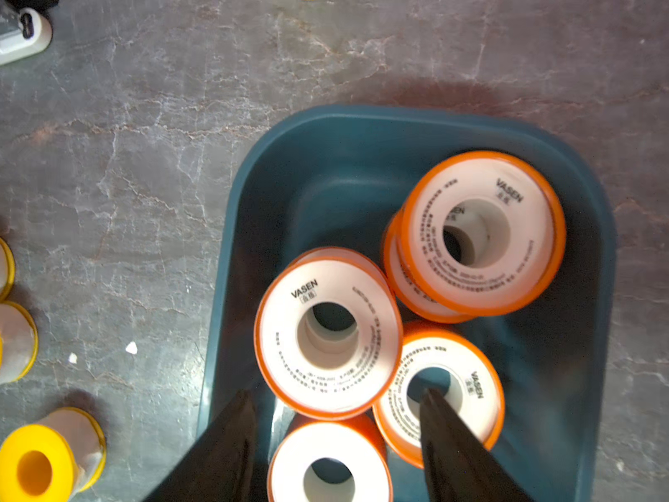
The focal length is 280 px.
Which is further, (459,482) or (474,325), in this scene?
(474,325)

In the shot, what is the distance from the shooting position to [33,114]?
21.4 centimetres

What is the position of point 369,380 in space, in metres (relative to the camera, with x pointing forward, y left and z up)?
(0.124, -0.015, -0.053)

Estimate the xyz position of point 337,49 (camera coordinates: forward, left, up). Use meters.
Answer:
(0.191, -0.002, 0.129)

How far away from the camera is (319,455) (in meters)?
0.162

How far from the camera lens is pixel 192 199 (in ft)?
0.660

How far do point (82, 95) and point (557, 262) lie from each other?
323mm

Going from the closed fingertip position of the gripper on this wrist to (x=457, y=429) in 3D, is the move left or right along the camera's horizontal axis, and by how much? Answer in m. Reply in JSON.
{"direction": "right", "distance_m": 0.033}

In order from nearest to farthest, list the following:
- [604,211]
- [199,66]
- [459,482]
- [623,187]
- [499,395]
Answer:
[459,482], [604,211], [499,395], [623,187], [199,66]

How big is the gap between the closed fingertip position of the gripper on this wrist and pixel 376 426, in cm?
9.3

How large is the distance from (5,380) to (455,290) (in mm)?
307

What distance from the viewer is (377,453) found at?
6.22 inches

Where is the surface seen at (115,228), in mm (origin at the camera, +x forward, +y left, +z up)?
(207, 162, 15)

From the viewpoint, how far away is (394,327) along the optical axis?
0.403 feet

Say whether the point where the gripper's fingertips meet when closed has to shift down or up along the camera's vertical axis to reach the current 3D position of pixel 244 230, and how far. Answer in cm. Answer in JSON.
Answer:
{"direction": "up", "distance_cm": 5.9}

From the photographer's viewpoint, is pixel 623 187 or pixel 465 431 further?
pixel 623 187

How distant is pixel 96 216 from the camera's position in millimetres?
208

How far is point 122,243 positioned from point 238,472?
0.620ft

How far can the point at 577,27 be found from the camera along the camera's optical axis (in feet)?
0.576

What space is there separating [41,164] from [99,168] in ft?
0.162

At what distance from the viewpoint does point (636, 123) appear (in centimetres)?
17.2

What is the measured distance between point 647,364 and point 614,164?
0.114m

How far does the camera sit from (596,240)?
0.114 metres

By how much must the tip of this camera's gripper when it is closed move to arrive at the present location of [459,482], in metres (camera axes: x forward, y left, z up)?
(-0.027, -0.030, -0.003)

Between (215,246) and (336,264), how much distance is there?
0.376 ft

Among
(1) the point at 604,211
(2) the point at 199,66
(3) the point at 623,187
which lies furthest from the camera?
(2) the point at 199,66
